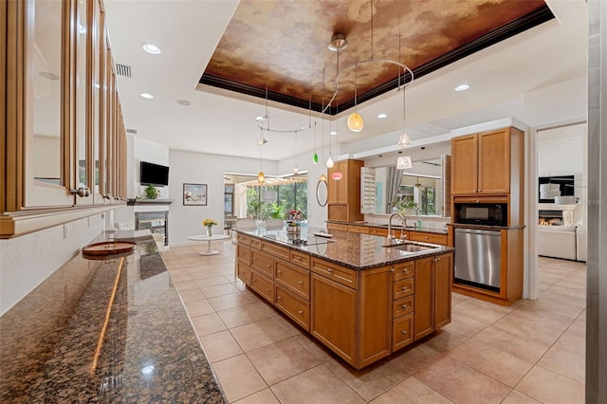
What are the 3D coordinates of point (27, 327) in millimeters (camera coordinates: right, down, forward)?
(-1017, 462, 964)

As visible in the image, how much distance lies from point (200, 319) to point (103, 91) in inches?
95.9

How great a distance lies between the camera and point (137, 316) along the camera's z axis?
1104 mm

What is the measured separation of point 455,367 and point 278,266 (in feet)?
5.97

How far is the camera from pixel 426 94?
3.66 meters

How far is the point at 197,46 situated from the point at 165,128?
3440 millimetres

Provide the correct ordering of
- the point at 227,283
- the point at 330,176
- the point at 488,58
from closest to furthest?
the point at 488,58, the point at 227,283, the point at 330,176

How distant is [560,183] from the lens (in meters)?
6.52

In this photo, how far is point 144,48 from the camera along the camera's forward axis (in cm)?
254

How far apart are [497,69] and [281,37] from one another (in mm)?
2488

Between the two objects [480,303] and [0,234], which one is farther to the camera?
[480,303]

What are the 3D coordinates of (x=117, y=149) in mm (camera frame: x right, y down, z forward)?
(-1373, -388, 1933)

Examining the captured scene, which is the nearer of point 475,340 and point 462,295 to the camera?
point 475,340

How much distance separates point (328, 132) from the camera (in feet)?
18.8

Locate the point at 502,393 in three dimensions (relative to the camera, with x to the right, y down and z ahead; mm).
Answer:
(1381, 1328, 1822)

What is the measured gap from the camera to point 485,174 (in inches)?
141

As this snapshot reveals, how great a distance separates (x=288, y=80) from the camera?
377 cm

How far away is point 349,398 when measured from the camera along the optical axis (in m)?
1.76

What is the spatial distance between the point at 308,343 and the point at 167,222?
612 centimetres

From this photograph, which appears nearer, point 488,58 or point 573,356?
point 573,356

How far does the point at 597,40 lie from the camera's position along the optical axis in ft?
1.37

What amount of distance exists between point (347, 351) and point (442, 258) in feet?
4.11

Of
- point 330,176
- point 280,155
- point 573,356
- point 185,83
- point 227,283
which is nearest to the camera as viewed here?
point 573,356
